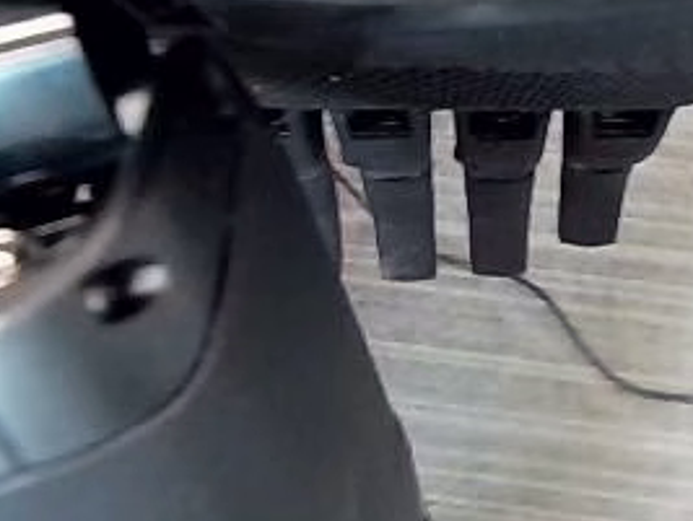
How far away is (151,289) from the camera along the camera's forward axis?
0.056 m

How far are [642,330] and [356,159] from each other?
556 mm

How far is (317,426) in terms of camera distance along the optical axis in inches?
2.72

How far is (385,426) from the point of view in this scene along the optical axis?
81mm

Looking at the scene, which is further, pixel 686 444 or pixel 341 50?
pixel 686 444

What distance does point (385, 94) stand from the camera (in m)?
0.083

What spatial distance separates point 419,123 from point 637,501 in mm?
582

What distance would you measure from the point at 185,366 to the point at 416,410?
62.5cm

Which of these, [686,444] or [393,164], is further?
[686,444]

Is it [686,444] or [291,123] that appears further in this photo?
[686,444]

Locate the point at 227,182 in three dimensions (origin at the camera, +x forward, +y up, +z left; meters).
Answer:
(0.062, 0.006, 0.009)

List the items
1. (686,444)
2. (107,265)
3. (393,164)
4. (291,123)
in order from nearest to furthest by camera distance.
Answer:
(107,265)
(291,123)
(393,164)
(686,444)

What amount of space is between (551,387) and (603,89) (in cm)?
59.3

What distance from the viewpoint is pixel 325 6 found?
0.214 feet

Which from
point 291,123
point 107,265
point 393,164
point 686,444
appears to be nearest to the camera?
point 107,265

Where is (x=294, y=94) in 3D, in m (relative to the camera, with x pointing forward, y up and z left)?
(0.084, 0.018, 0.005)

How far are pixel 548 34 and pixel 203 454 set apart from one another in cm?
4.5

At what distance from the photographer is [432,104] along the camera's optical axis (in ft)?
0.283

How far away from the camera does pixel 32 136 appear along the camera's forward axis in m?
0.060

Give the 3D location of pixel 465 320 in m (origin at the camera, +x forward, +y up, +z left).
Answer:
(0.666, -0.051, -0.102)

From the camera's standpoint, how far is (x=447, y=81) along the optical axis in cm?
8.1

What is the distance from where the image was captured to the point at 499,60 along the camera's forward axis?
74 mm

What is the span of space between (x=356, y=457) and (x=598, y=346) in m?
0.606
